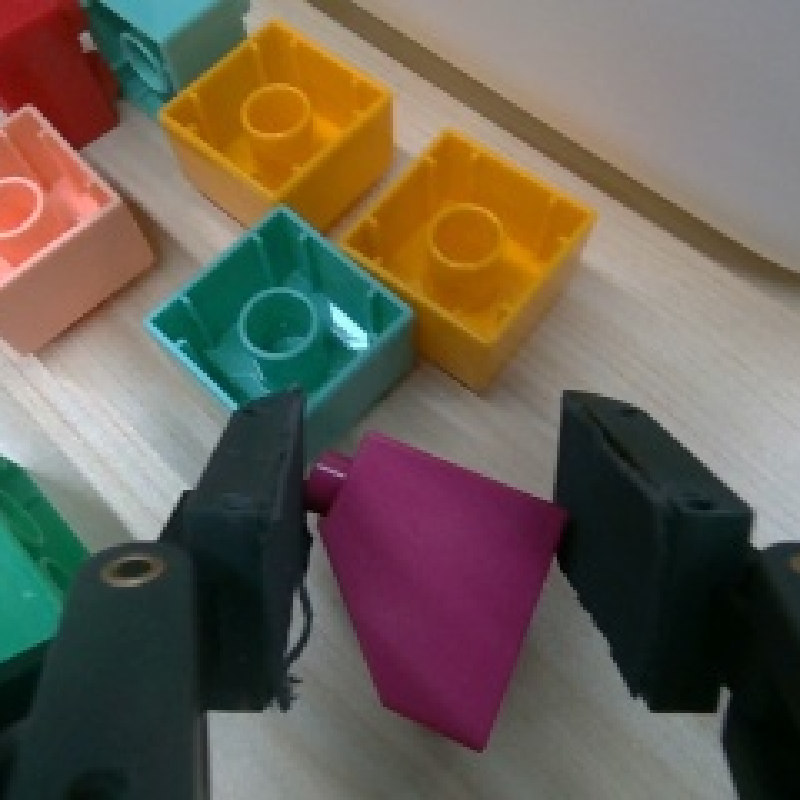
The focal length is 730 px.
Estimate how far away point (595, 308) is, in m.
0.139
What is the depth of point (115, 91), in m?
0.161
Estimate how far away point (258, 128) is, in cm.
13.8
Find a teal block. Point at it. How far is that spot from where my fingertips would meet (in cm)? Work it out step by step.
Where the fingertips would meet: pixel (426, 441), depth ≈ 11.2 cm
Teal block: pixel (285, 321), depth ≈ 12.6 cm
Forward = object depth − fingertip depth = 12.6 − 11.2 = 1.4 cm
Right of the fingertips ≈ -2.3 cm
Down from the fingertips ≈ -2.0 cm
Total distance = √(forward² + right² + down²) = √(1.4² + (-2.3)² + (-2.0)²) = 3.4 cm
